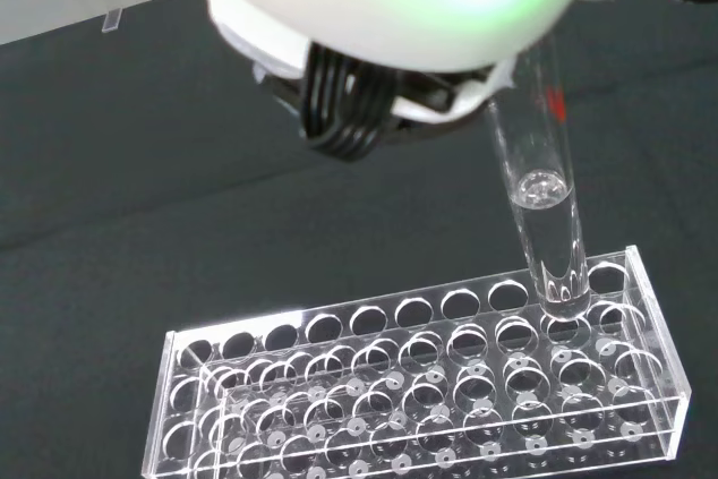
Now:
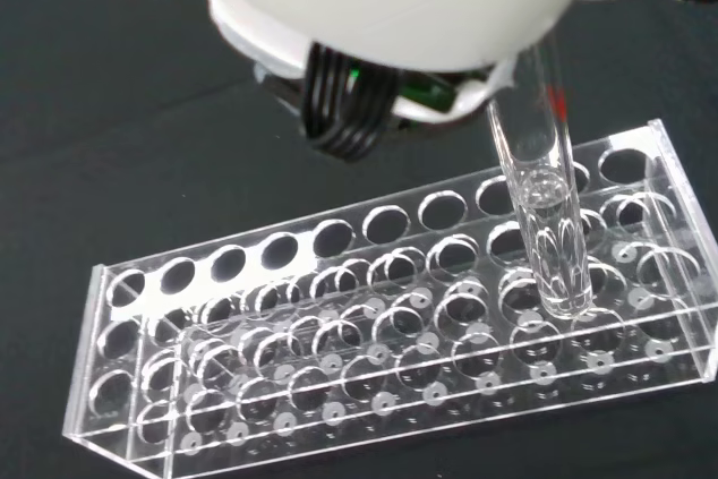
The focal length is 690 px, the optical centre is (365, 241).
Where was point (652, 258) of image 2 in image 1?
[629, 356]
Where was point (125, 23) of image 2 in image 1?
[179, 112]
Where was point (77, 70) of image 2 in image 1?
[135, 151]
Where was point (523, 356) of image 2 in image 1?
[520, 429]
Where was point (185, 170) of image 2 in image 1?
[231, 248]
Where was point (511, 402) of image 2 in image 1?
[505, 469]
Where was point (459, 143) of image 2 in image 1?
[470, 242]
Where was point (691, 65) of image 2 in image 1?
[666, 192]
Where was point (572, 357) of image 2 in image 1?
[560, 433]
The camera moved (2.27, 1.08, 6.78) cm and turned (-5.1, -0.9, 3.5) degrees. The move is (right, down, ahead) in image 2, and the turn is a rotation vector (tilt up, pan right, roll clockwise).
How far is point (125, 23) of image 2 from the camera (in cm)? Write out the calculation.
Match in image 1: (179, 112)
Lens distortion: small
Corrected for the turn = (179, 112) rotated by (5.1, 0.9, -3.5) degrees = (177, 59)
Shift in x = 177 - 125 = 52 px
Pixels from centre = 177 - 365 = -188 px
Depth = (focal length · move right - pixels from centre · move ahead) / shift = (690 · 2.27 - (-188) · 6.78) / 52 = (1566.3 - (-1274.64)) / 52 = 2840.94 / 52 = 54.6 cm
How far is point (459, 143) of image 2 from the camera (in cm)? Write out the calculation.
Match in image 1: (470, 242)
Lens distortion: small
Corrected for the turn = (470, 242) rotated by (5.1, 0.9, -3.5) degrees = (480, 174)
Shift in y = 174 - 143 = 31 px
Pixels from centre = 174 - 241 = -67 px
Depth = (focal length · move down - pixels from centre · move ahead) / shift = (690 · 1.08 - (-67) · 6.78) / 31 = (745.2 - (-454.26)) / 31 = 1199.46 / 31 = 38.7 cm
